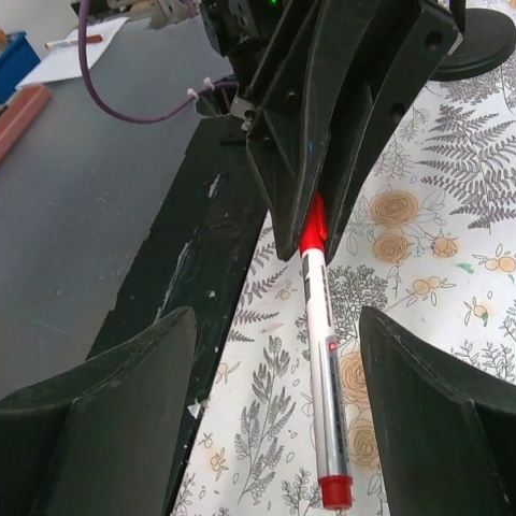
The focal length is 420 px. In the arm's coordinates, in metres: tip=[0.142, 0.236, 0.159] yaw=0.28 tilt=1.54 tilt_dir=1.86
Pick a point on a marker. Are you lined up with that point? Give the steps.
Marker: pixel (334, 475)
Where the gripper would land if lowered straight down: (342, 435)
Error right in the picture ≈ 0.016 m
Error up in the picture ≈ -0.050 m
Picture right, in the arm's axes = (cos(yaw), sin(yaw)) = (cos(0.28), sin(0.28)) = (0.961, 0.276)
Picture up, in the arm's axes = (-sin(yaw), cos(yaw)) = (-0.276, 0.961)
Move = error right × picture right + error up × picture up = 0.016 × (0.961, 0.276) + (-0.050) × (-0.276, 0.961) = (0.029, -0.044) m
Goal = tip + move = (0.142, 0.236) + (0.029, -0.044) = (0.171, 0.192) m
Length of the move = √(0.029² + (-0.044)²) = 0.053 m
Lined up (within 0.02 m)? 0.053 ≥ 0.02, so no
